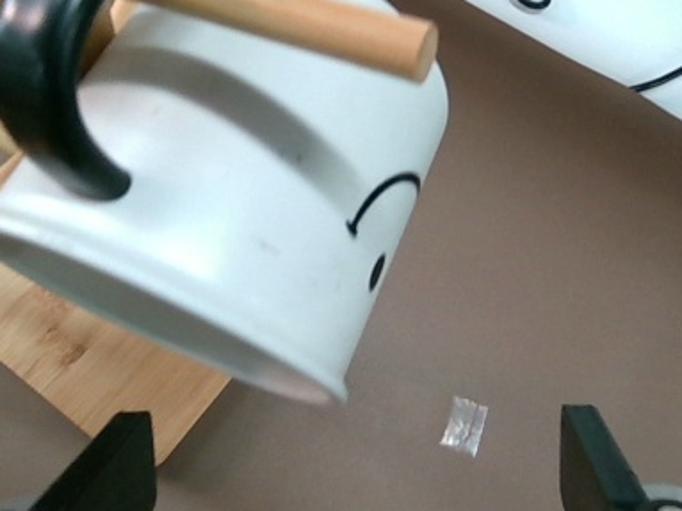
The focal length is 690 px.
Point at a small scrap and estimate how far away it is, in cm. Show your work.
Position in the image: (465, 426)
Endpoints: (457, 450), (472, 401)
Apparent size = √((472 - 457)² + (450 - 401)²) = 51 px
True size ≈ 3.0 cm
Depth = focal length × true size / apparent size = 690 × 3.0 / 51 = 40.6 cm
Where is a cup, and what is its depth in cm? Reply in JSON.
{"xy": [221, 209], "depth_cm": 13.3}
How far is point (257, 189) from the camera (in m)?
0.137
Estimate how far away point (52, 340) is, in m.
0.370
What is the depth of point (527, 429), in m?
0.422
